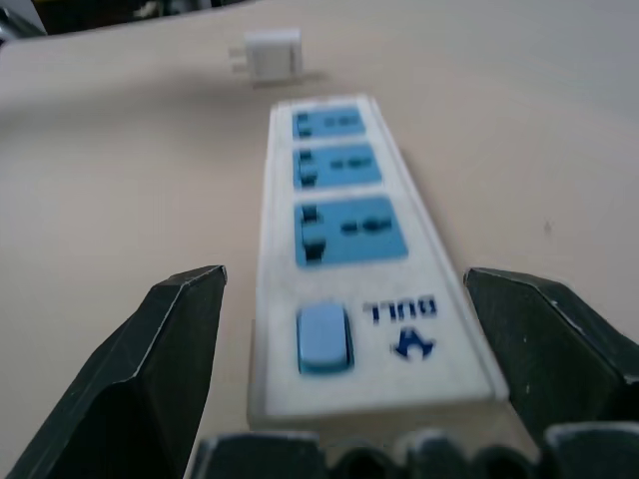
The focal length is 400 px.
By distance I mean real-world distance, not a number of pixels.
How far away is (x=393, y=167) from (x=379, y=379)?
96mm

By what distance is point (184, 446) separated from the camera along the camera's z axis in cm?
7.0

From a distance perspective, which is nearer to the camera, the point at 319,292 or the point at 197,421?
the point at 197,421

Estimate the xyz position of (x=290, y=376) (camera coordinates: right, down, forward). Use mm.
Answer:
(-6, 32, 91)

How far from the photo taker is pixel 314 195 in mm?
147

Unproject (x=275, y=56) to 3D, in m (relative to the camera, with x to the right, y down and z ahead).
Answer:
(-0.031, -0.143, 0.306)

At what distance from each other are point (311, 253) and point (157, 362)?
2.61 inches

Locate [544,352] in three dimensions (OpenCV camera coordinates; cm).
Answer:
(4.3, 2.1, 7.2)

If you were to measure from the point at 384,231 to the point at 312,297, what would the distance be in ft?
0.121

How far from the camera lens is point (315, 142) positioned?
0.587 feet

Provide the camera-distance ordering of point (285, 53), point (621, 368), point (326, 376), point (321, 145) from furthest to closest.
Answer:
point (285, 53), point (321, 145), point (326, 376), point (621, 368)

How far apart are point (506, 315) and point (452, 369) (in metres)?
0.017

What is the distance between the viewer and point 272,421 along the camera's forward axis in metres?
0.083

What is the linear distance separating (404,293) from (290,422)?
45 mm

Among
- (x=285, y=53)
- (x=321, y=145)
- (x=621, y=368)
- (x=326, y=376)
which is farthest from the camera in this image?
(x=285, y=53)

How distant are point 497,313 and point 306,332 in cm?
4.5

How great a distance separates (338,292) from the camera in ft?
0.357

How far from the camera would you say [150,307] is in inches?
2.75

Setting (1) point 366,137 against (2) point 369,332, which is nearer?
(2) point 369,332

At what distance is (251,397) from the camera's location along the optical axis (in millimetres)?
88

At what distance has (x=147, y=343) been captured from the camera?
0.204 feet

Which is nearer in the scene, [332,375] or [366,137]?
[332,375]

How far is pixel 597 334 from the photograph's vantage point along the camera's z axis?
0.064m
